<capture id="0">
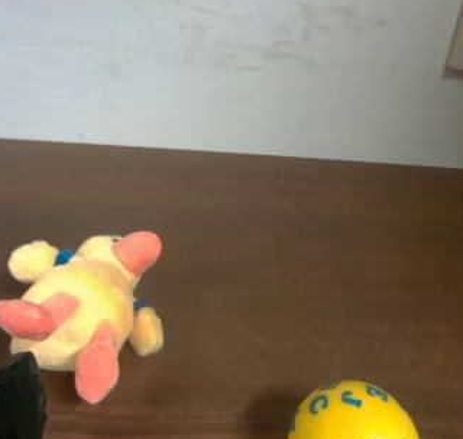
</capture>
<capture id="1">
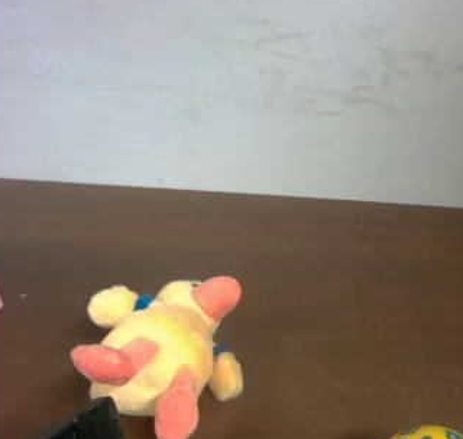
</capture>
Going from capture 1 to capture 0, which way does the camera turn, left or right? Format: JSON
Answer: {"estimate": "right"}
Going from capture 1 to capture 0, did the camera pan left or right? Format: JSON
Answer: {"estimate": "right"}
